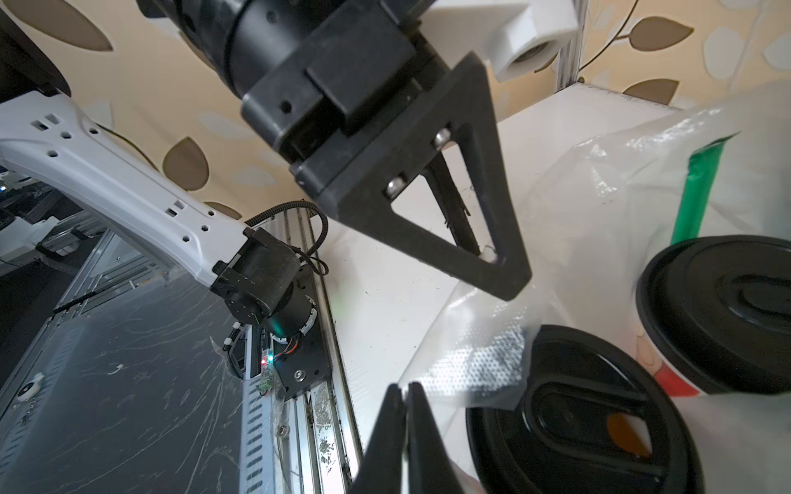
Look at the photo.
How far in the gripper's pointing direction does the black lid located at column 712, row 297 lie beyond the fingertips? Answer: Looks like 4.0 cm.
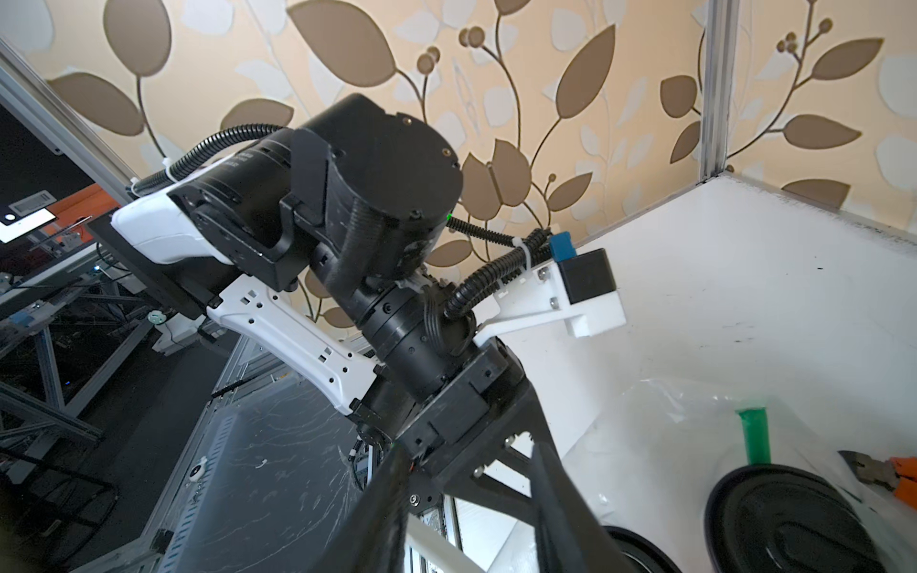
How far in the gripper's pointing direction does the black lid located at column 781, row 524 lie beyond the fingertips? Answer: Looks like 3.8 cm.
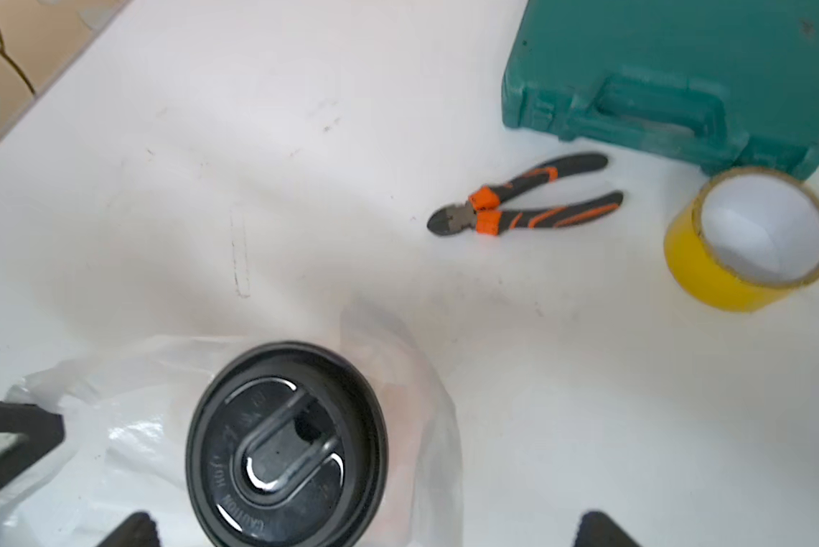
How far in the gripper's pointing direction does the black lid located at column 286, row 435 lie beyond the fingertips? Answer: Looks like 9.1 cm.
